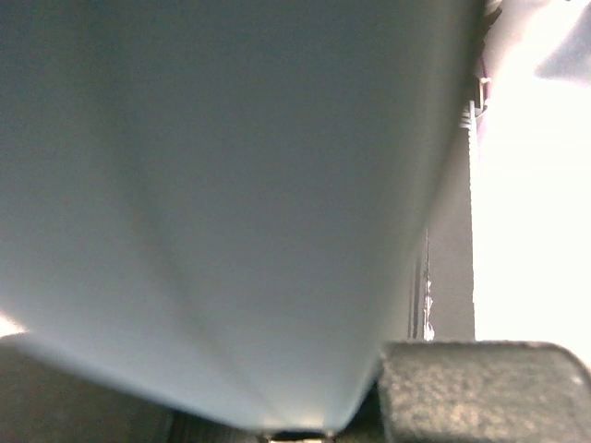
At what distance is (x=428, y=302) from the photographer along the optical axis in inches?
16.60

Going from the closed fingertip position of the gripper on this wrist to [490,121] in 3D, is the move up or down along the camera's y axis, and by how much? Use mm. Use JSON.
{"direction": "up", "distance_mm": 168}

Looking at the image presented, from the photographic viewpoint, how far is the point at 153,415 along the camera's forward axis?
3.6 cm

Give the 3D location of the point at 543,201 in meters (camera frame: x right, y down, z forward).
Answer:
(0.331, -0.031, 0.478)

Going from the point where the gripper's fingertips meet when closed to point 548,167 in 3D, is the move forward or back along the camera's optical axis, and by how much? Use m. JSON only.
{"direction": "forward", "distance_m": 0.347}

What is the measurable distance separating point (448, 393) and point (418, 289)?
1.381 feet

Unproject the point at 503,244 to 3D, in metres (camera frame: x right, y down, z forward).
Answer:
(0.263, 0.024, 0.454)

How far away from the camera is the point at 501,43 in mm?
555

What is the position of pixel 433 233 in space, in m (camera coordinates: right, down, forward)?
(0.171, 0.011, 0.448)

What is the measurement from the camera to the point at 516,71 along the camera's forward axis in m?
0.543

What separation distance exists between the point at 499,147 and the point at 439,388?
553mm

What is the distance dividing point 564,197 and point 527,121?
0.122 meters

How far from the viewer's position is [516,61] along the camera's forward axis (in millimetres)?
550

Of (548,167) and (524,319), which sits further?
(548,167)

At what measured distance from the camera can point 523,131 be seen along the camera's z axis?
511 mm

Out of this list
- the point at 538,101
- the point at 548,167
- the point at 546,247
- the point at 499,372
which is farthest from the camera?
the point at 538,101

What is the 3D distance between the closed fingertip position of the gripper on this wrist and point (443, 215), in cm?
36.3

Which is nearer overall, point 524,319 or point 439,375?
point 439,375

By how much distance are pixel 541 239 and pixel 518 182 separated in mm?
82

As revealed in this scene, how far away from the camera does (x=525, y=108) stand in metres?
0.524

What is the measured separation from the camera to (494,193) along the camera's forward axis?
18.72 inches

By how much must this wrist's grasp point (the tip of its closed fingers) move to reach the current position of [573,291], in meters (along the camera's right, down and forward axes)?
(0.347, 0.063, 0.294)

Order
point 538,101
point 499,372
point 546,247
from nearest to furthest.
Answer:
point 499,372
point 546,247
point 538,101

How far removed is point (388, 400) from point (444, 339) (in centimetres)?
1.4

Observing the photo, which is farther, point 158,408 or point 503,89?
point 503,89

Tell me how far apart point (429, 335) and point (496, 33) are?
19.03 inches

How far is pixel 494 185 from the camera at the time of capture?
1.573 ft
